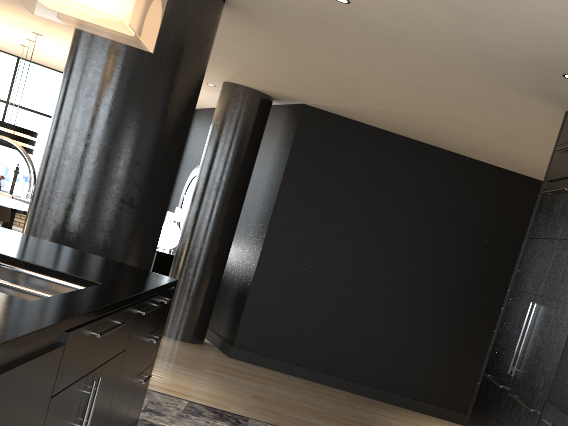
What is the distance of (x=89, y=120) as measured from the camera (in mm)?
5468

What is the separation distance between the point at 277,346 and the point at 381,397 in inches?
48.6

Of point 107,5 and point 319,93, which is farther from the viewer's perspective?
point 319,93

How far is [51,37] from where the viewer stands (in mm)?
10647

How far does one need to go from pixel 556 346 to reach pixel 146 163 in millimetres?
2750

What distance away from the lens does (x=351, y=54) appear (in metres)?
6.29

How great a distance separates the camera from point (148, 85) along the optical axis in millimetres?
5577

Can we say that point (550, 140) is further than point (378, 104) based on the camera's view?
No

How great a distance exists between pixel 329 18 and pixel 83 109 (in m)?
1.55

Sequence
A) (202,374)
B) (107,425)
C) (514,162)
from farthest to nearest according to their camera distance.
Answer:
1. (514,162)
2. (202,374)
3. (107,425)

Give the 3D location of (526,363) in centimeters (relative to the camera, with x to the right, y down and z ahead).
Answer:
(134, 82, 476)

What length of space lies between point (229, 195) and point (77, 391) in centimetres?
673

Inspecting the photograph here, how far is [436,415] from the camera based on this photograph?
9190 millimetres

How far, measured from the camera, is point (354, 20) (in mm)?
5359

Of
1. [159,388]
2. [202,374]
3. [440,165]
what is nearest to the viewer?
[159,388]

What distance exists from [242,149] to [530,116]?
3.82 m

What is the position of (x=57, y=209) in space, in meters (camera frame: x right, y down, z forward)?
(-1.34, -0.01, 5.46)

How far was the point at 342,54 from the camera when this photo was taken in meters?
6.39

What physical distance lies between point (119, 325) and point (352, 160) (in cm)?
642

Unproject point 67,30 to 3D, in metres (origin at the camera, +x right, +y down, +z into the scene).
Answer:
(-2.19, -1.82, 9.67)

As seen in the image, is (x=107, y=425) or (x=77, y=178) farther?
(x=77, y=178)

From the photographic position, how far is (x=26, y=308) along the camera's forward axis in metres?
2.41

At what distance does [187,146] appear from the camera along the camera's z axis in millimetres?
13248
